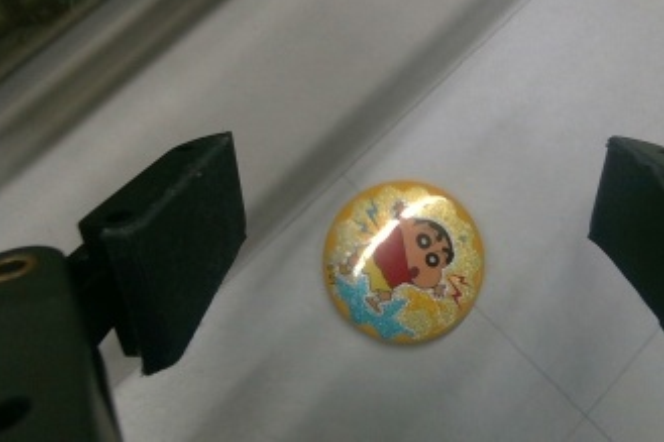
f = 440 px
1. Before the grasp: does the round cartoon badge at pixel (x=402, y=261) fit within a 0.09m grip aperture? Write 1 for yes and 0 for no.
1
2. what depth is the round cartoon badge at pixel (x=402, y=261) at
~11.8cm.
